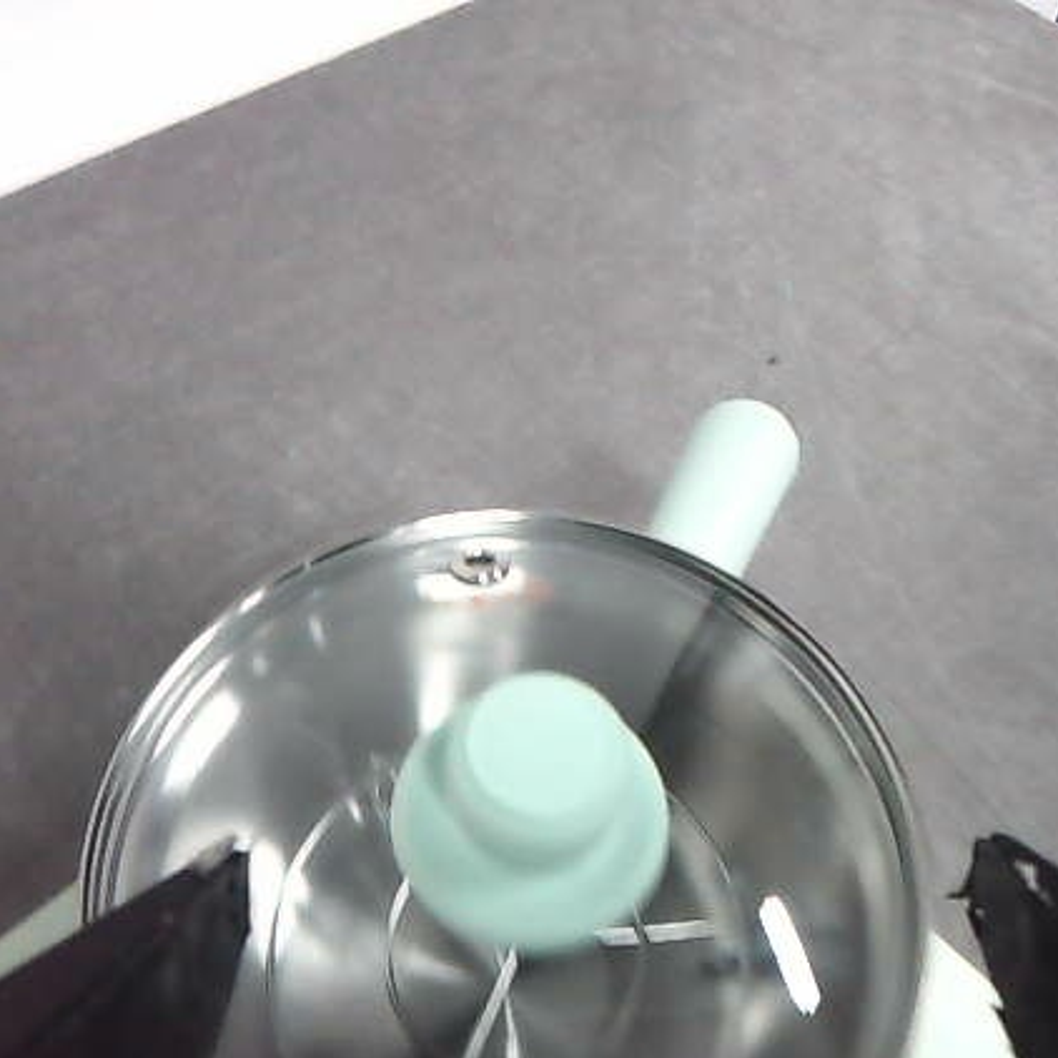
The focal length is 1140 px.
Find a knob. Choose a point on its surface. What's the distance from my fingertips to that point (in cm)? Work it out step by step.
Where the fingertips would meet: pixel (622, 875), depth ≈ 12.3 cm
Knob: pixel (530, 798), depth ≈ 18.5 cm
Forward = object depth - fingertip depth = 18.5 - 12.3 = 6.2 cm
Right of the fingertips ≈ -1.4 cm
Down from the fingertips ≈ 0.2 cm
Total distance = √(forward² + right² + down²) = √(6.2² + (-1.4)² + 0.2²) = 6.4 cm
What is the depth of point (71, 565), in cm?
40.8
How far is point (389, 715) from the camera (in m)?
0.248
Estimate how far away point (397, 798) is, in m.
0.205
